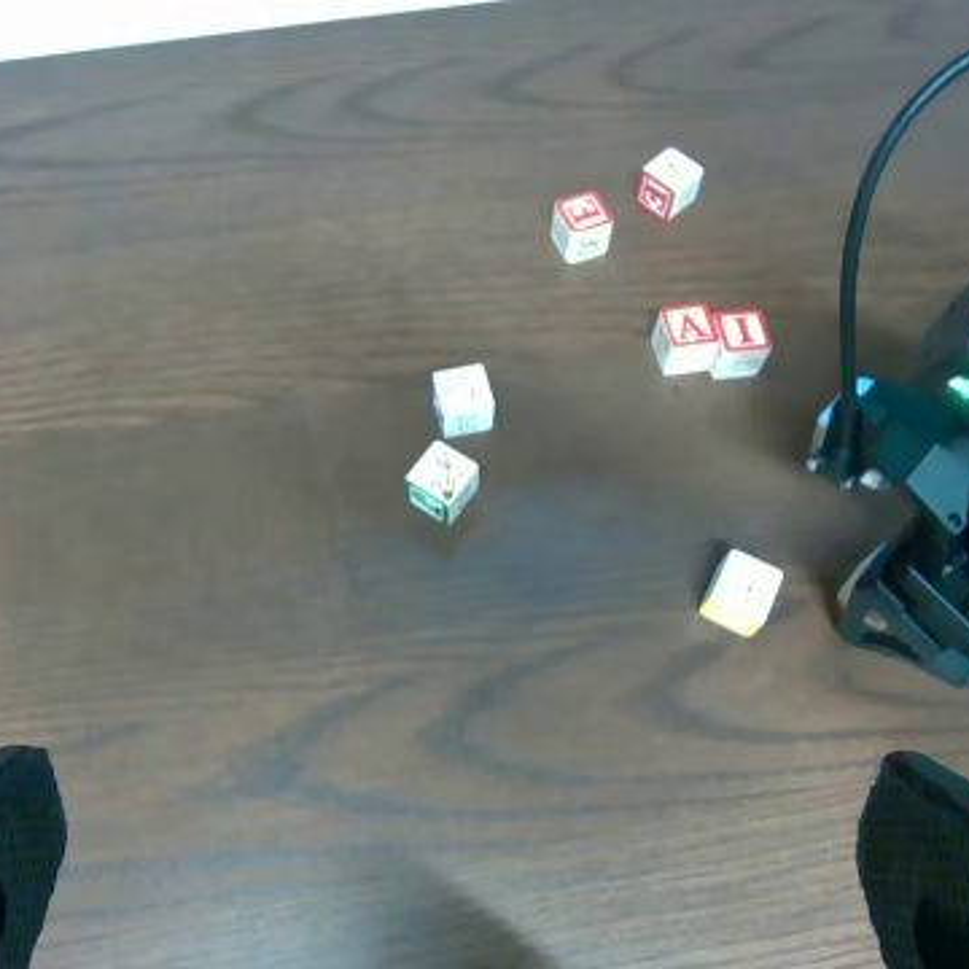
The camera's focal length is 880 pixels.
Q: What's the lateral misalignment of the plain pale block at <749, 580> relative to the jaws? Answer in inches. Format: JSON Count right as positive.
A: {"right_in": 6.1}
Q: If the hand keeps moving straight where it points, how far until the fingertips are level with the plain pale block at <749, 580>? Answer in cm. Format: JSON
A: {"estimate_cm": 31.7}
